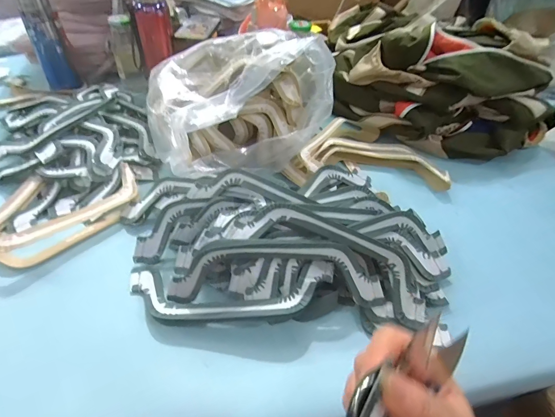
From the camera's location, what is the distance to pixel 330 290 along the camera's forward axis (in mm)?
440

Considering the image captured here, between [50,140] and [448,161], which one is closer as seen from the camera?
[50,140]

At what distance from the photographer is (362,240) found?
16.30 inches

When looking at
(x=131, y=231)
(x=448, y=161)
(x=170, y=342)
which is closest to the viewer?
(x=170, y=342)

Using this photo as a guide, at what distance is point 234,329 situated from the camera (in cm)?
39.8

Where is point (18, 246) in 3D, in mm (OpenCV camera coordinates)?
(-336, 49, 412)

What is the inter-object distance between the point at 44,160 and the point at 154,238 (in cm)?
25.6

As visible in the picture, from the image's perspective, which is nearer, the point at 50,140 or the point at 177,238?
the point at 177,238

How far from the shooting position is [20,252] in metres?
0.43

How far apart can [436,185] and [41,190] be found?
0.68 meters

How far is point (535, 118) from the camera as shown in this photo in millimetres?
693

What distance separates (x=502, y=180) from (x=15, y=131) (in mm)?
923

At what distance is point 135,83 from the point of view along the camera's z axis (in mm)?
770

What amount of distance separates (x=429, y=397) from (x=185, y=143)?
409 millimetres

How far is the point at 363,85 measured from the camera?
68.8 centimetres

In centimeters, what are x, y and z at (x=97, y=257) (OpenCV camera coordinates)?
(-25.8, 7.0, 45.8)

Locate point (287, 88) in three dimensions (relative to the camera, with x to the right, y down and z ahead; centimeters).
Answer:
(1.7, -20.6, 55.7)

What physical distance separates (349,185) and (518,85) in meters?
0.44

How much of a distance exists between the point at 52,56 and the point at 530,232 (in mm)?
1039

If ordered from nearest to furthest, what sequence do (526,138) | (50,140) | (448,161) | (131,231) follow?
1. (131,231)
2. (50,140)
3. (448,161)
4. (526,138)

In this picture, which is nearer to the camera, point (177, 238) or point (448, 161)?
point (177, 238)

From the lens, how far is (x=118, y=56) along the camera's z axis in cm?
75.2

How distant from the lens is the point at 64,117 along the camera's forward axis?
589 millimetres
